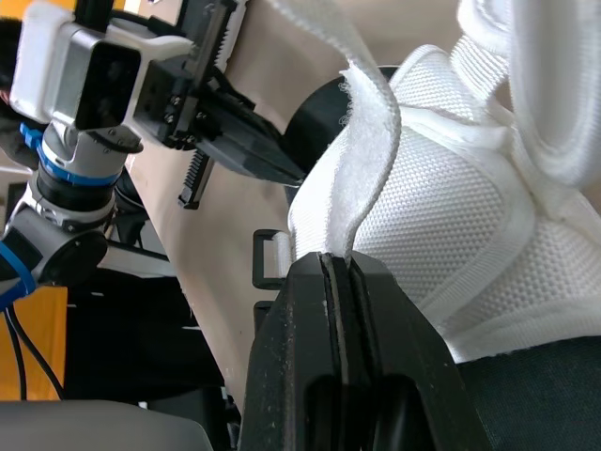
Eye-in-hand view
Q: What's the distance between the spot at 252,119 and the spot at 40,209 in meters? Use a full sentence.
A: The estimated distance from the spot at 40,209 to the spot at 252,119 is 0.211 metres.
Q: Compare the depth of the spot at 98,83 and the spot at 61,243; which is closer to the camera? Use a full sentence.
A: Comparing the spot at 98,83 and the spot at 61,243, the smaller distance from the camera belongs to the spot at 98,83.
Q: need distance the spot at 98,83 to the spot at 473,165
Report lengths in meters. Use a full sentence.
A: The vector from the spot at 98,83 to the spot at 473,165 has a length of 0.157 metres.
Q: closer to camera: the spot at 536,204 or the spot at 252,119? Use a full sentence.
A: Comparing the spot at 536,204 with the spot at 252,119, the nearer to the camera is the spot at 536,204.
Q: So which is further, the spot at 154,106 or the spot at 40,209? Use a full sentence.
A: In this photo, of the spot at 154,106 and the spot at 40,209, the more distant one is the spot at 40,209.
